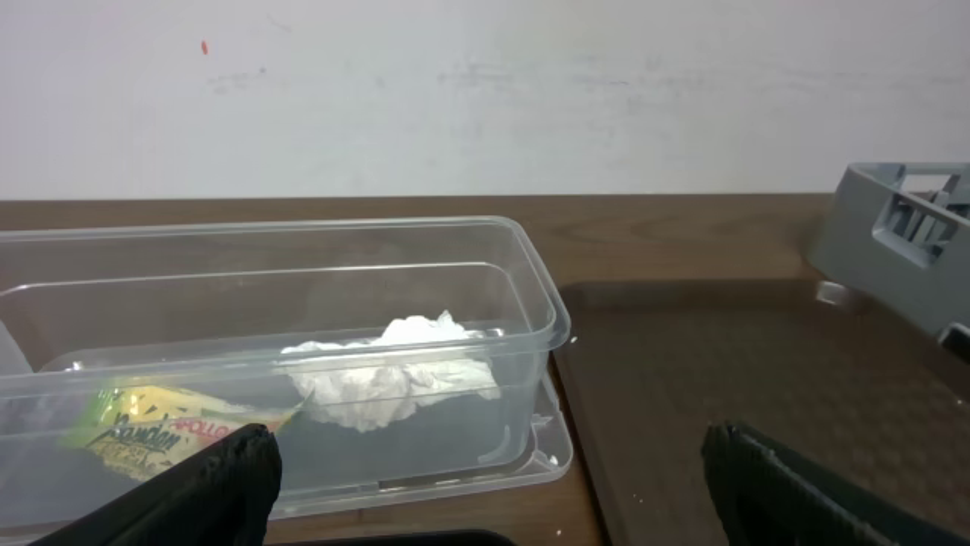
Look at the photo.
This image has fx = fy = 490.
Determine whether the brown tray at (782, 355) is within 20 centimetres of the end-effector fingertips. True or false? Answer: False
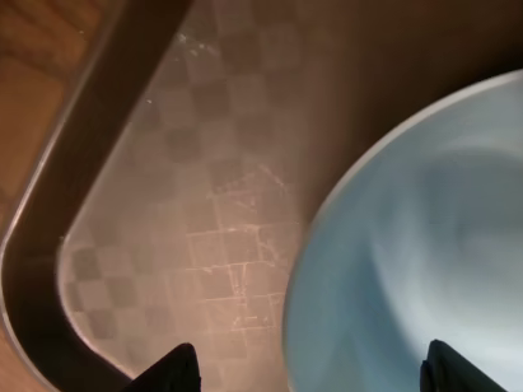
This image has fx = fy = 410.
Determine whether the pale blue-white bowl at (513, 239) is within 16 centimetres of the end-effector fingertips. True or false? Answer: True
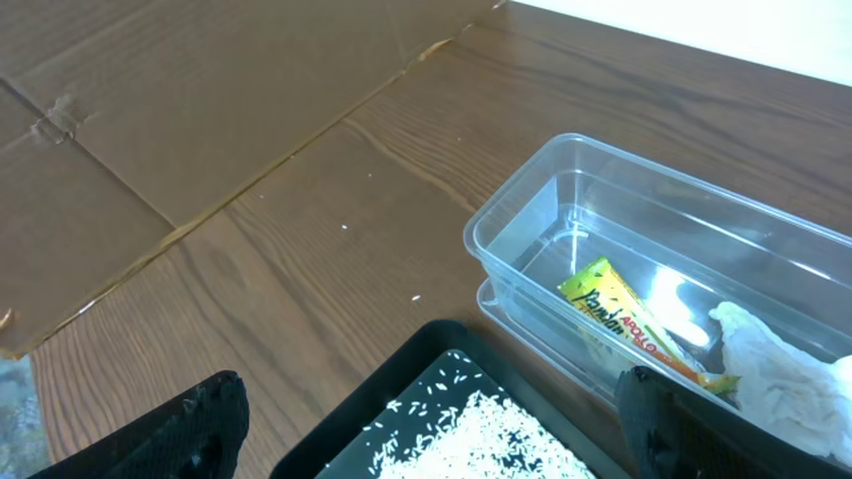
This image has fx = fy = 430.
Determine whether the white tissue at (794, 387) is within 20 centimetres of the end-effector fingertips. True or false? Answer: False
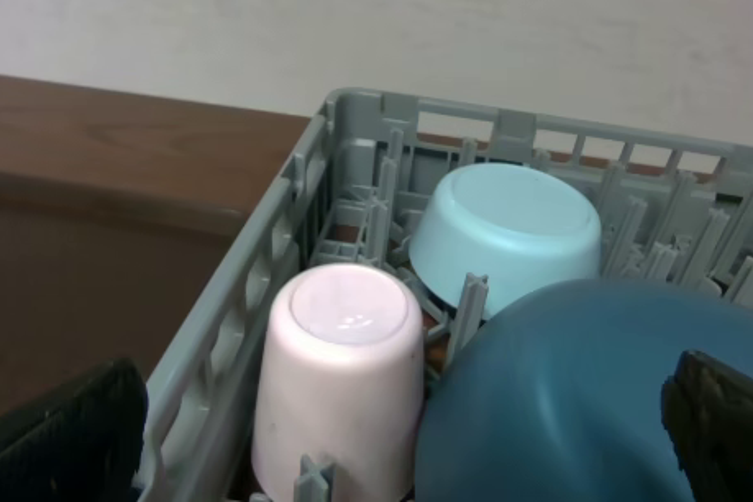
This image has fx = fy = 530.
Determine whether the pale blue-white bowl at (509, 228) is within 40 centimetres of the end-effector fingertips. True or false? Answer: True
